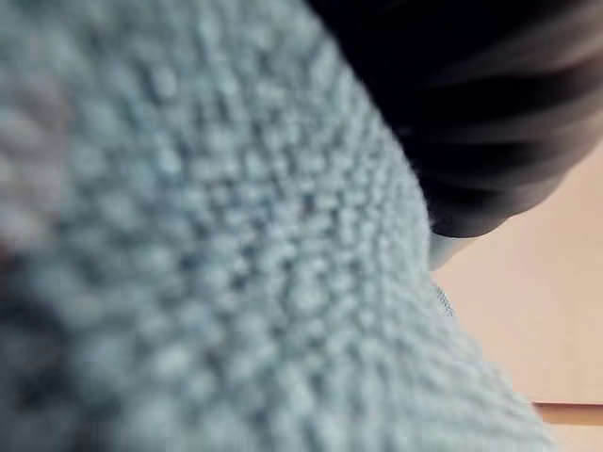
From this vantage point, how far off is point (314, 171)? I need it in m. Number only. 0.050
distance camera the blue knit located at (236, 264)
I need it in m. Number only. 0.041
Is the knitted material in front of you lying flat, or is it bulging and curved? The knitted material is bulging and curved rather than lying flat.
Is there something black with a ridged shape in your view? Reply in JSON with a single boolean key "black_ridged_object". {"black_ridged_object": true}
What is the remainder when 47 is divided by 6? The remainder is 5, because 6 times 7 is 42 and 47 minus 42 is 5.
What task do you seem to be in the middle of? I seem to be handling or moving a piece of knitted fabric, though the view is too close to tell exactly what is being done with it.
